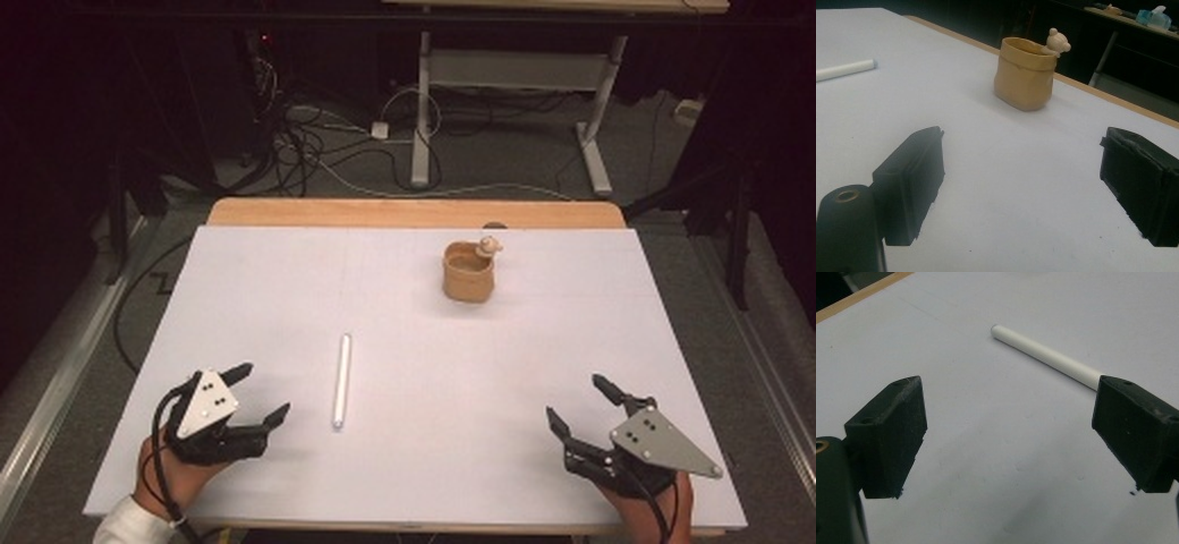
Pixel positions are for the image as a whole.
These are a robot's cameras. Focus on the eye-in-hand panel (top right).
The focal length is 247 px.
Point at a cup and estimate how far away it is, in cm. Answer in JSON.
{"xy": [1024, 73], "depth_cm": 31.3}
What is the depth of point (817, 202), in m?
0.169
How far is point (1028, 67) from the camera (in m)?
0.307
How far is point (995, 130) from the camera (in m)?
0.286
